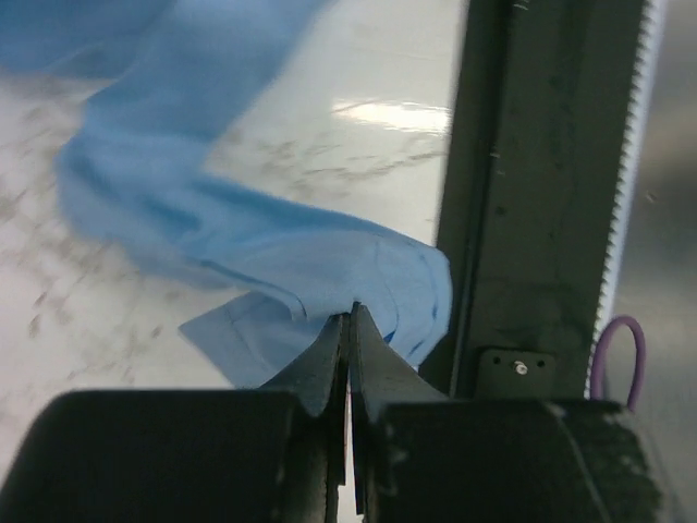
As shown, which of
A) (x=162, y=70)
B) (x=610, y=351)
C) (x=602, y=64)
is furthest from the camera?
(x=610, y=351)

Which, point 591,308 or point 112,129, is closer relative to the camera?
point 112,129

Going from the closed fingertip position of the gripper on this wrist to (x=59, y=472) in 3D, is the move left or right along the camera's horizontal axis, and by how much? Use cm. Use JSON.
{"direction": "left", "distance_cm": 2.0}

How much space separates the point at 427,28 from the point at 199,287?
0.894ft

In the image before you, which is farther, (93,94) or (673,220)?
(673,220)

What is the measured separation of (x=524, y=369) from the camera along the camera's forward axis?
36.4cm

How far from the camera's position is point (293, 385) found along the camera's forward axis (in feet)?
0.27

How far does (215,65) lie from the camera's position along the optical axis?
1.032 ft

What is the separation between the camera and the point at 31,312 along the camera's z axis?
1.083 feet

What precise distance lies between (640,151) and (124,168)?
411 millimetres

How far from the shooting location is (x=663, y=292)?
0.37m

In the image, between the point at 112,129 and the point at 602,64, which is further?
the point at 602,64

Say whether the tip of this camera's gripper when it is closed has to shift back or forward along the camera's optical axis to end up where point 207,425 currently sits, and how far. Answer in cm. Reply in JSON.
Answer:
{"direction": "back", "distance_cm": 11.7}

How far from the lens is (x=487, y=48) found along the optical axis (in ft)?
1.12

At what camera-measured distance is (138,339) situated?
34.0 cm

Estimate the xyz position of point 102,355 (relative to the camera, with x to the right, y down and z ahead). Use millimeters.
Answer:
(-202, 74, 339)

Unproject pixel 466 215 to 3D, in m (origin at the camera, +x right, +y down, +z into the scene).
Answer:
(0.093, -0.040, 0.355)

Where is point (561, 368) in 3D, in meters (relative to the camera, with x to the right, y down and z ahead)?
(0.181, 0.092, 0.371)

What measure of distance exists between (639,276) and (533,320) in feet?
0.34

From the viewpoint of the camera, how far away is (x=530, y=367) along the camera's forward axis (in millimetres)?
364

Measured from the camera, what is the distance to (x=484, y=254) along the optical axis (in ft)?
1.17

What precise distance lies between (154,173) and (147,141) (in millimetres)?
26

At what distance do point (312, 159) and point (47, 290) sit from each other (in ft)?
0.76

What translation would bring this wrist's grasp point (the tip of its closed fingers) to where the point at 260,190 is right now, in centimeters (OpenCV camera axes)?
(-7.2, -7.6, 18.6)

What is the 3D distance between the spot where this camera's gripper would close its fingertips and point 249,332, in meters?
0.20

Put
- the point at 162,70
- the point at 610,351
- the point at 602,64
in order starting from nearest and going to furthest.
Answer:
the point at 162,70 < the point at 602,64 < the point at 610,351

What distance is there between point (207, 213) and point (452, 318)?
21.6cm
